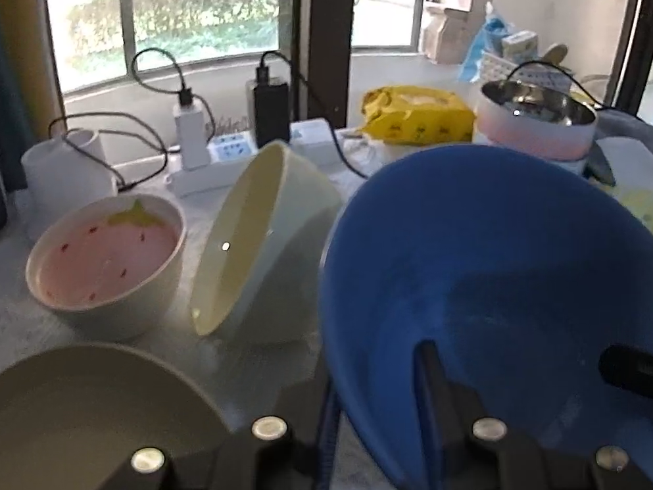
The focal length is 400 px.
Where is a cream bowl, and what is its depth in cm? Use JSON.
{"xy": [256, 281], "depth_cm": 17.1}
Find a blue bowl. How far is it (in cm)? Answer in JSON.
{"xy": [483, 251], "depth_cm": 18.7}
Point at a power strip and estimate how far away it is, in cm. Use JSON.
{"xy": [231, 153], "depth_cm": 38.7}
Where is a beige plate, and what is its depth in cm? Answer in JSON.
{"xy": [70, 417], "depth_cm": 15.8}
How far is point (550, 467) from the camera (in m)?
0.069
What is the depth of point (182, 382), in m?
0.165
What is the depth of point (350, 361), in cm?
10.3
